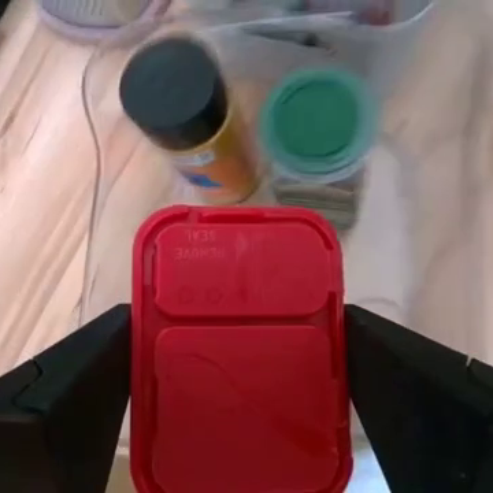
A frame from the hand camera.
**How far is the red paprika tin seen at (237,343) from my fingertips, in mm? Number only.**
15

